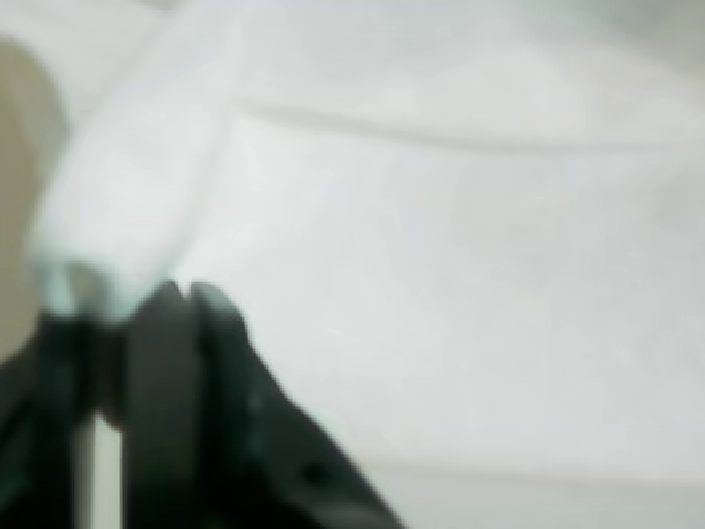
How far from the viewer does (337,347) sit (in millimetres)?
163

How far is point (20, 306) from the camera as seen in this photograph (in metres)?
0.175

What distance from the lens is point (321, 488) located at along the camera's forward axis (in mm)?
85

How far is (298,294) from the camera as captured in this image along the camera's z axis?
0.163 metres

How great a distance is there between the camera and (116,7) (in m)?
0.169

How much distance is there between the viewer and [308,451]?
9.0 centimetres

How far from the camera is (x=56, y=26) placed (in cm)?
16.9

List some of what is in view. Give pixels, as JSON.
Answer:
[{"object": "T-shirt", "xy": [529, 204]}]
